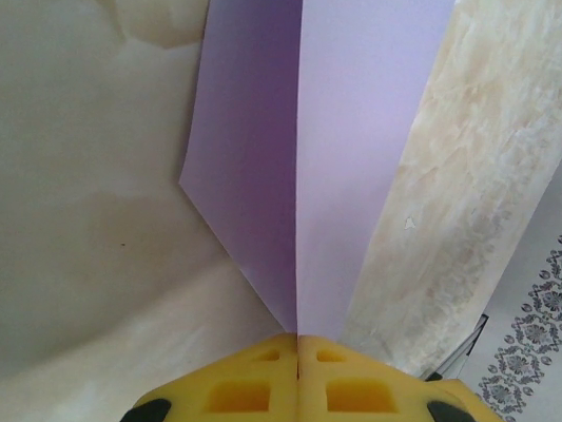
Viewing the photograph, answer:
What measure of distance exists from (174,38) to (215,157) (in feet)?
0.074

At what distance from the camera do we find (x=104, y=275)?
8.7 cm

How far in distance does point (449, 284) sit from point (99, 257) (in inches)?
12.32

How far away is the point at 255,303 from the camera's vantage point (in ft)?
0.438

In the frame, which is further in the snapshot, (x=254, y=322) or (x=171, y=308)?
(x=254, y=322)

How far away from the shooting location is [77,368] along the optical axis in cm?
9.2

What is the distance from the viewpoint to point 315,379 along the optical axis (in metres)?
0.071

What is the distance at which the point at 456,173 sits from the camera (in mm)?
226

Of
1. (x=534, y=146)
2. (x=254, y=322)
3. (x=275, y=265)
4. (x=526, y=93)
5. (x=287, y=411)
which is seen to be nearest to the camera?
(x=287, y=411)

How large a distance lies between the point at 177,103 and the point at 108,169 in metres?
0.018

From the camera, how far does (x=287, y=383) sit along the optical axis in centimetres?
7.0

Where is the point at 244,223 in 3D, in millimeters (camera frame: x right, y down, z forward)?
(-7, 2, 82)

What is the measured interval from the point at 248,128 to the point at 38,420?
7.8 cm

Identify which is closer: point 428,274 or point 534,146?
point 428,274

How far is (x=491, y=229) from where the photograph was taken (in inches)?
14.60

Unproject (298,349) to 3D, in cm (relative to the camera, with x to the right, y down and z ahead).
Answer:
(0.4, 2.8, 8.3)

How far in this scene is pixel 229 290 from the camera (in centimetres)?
12.0

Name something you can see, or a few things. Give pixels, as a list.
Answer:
- paper (354,107)
